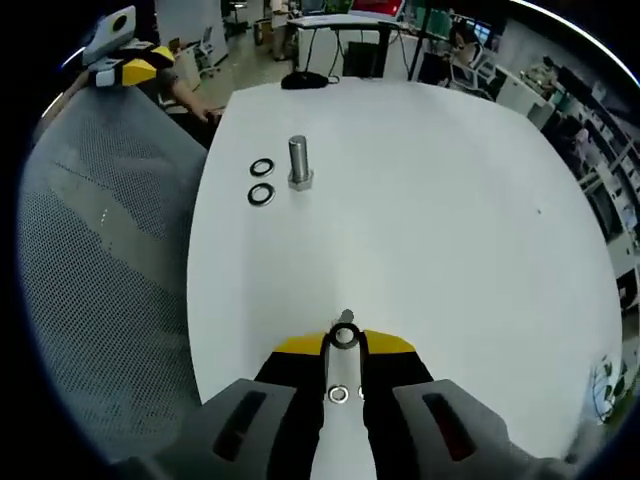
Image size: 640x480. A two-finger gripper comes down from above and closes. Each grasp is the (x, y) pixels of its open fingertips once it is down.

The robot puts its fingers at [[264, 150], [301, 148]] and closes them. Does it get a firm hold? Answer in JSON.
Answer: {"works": false, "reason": "slips"}

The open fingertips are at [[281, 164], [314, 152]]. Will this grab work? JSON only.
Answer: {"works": true}

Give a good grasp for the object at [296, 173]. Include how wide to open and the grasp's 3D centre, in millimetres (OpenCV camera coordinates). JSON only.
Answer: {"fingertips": [[286, 164], [310, 153]], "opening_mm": 33, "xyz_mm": [-43, -95, 232]}

